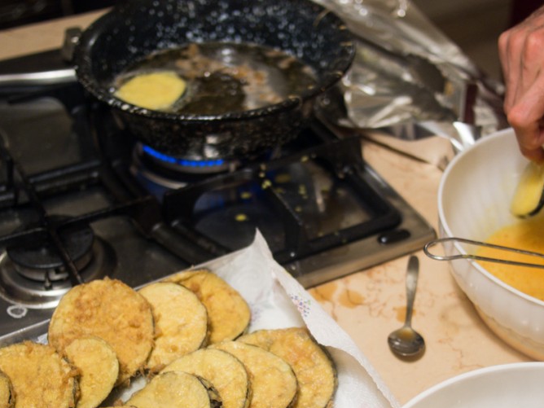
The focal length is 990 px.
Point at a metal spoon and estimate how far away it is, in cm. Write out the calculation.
Location: (406, 332)
Edges: (405, 356), (414, 256)
Apparent size = √((414 − 405)² + (356 − 256)²) = 100 px
Actual size ≈ 8.6 cm
Depth = focal length × actual size ÷ apparent size = 990 × 8.6 ÷ 100 = 85.1 cm
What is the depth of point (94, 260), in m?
0.91
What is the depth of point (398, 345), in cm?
84.5
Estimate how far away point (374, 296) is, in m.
0.90
